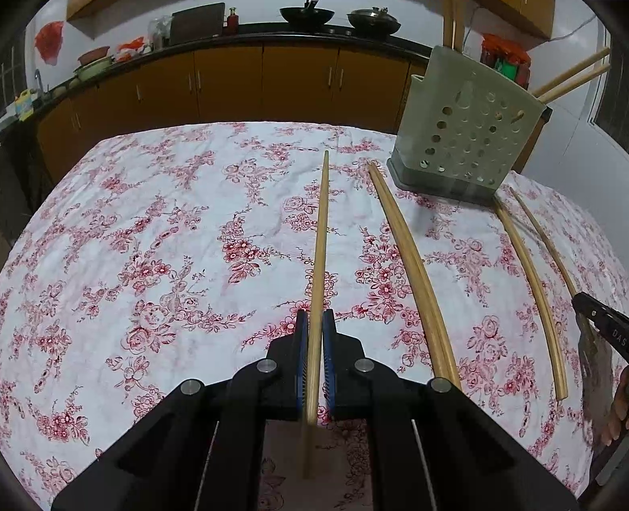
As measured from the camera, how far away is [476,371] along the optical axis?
0.381ft

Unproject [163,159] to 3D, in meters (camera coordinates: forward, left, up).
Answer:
(0.226, 0.169, 0.107)

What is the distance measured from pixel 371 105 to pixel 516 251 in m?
1.26

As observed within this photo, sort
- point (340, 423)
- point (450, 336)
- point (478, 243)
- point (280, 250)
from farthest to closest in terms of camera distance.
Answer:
point (478, 243) → point (280, 250) → point (450, 336) → point (340, 423)

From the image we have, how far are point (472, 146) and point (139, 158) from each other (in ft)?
1.20

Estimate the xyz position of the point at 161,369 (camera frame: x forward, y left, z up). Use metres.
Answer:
(0.102, 0.081, -0.060)

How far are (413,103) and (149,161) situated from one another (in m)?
0.28

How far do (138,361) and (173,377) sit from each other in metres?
0.03

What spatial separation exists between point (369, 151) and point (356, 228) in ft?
0.44

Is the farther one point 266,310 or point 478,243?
point 478,243

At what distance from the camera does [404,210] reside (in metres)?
0.20

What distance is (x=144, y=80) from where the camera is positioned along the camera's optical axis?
0.89 metres

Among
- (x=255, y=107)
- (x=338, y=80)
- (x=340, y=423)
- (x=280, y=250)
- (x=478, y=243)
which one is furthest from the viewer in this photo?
(x=255, y=107)

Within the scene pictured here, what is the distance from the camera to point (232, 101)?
1.11 metres

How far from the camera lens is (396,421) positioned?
5.2cm

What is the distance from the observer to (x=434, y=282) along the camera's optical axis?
0.513 ft

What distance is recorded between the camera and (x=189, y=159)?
0.23 m

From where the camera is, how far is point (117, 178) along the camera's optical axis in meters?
0.20

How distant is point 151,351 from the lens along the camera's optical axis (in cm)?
10.7

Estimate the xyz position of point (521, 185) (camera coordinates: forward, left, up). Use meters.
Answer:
(0.306, -0.364, 0.123)

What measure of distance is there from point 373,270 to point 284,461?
0.406ft

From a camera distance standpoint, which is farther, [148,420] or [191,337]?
[191,337]
